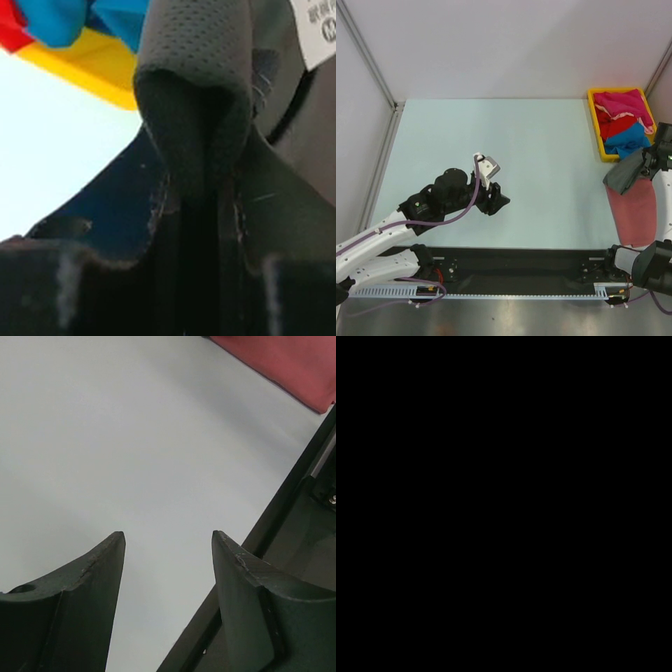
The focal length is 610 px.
- i need the depth for the spot at pixel [59, 146]
Report lengths in centimetres. Leave out the unit.
= 43.7
- Guess how far the large dark grey cloth t-shirt at [193, 2] is from the lens. Report lengths in centimetres. Leave out the unit.
= 10.4
- distance from camera to the spot at pixel [84, 10]? Report lengths in centimetres. Leave out the unit.
= 36.0
- Depth estimate for the spot at pixel [92, 37], please. Report lengths in centimetres. Leave out the unit.
= 38.9
- whether the spot at pixel [318, 212] is farther from the viewer than the spot at pixel [61, 157]
(yes/no)
= no
- Kindly provide the distance between the large dark grey cloth t-shirt at [193, 2] and the spot at pixel [260, 215]. Report lengths in centimetres. Leave out the unit.
= 4.3
- Determine whether the spot at pixel [260, 215] is positioned at a distance of less than 4 centimetres from the camera. (yes/no)
= no
